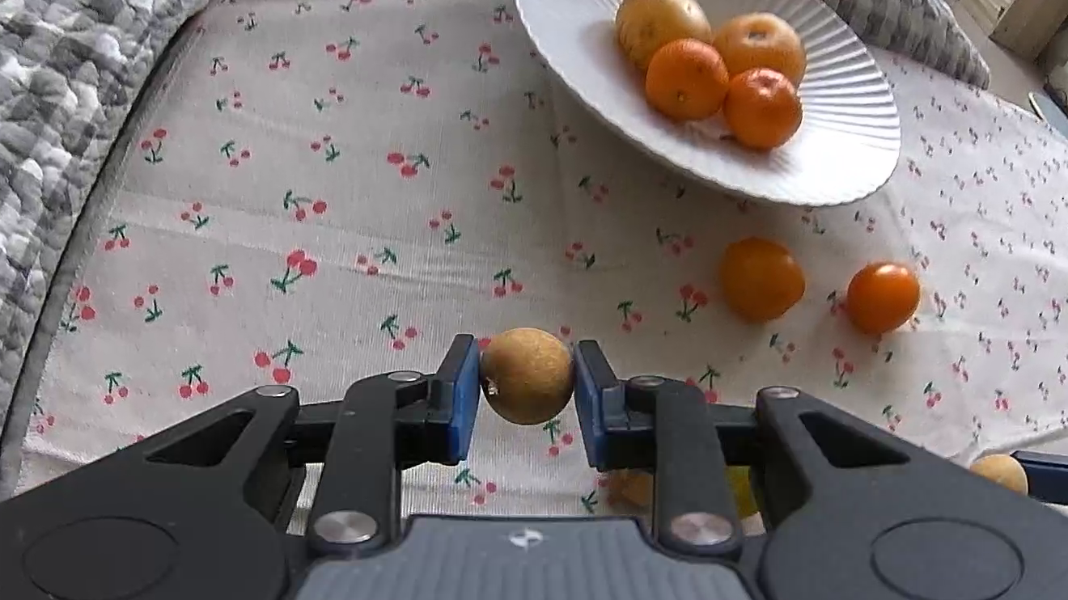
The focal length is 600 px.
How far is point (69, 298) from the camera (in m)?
0.174
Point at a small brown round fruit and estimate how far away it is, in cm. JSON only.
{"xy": [527, 377], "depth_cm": 13.1}
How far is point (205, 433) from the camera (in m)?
0.079
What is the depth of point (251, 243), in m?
0.208
